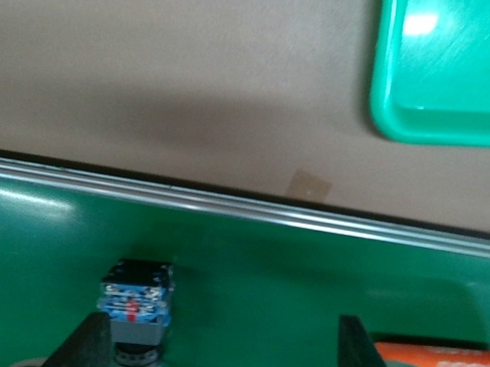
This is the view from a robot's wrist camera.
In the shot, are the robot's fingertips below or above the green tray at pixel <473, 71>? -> Below
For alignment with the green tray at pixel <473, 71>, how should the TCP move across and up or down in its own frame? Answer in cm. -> Right by 16 centimeters, then up by 12 centimeters
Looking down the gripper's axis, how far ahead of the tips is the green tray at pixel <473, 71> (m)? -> 0.11 meters
